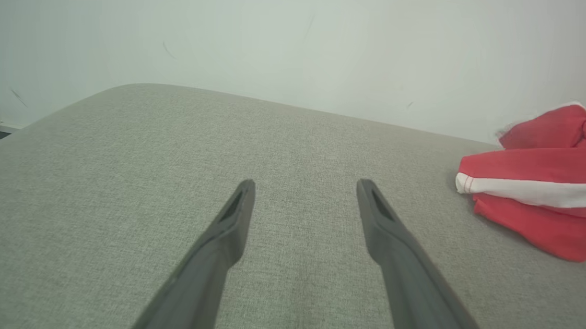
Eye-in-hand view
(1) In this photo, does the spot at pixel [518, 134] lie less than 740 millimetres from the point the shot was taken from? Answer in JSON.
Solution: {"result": true}
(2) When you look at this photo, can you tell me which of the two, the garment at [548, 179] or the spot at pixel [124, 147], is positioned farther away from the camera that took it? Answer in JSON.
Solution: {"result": "spot at pixel [124, 147]"}
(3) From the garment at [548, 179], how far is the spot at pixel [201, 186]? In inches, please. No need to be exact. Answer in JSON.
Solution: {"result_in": 13}
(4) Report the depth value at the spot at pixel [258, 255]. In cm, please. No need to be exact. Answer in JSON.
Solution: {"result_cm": 20}
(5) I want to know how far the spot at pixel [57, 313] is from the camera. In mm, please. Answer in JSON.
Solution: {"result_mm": 148}
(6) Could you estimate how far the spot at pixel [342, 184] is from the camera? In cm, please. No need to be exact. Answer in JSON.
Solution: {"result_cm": 27}
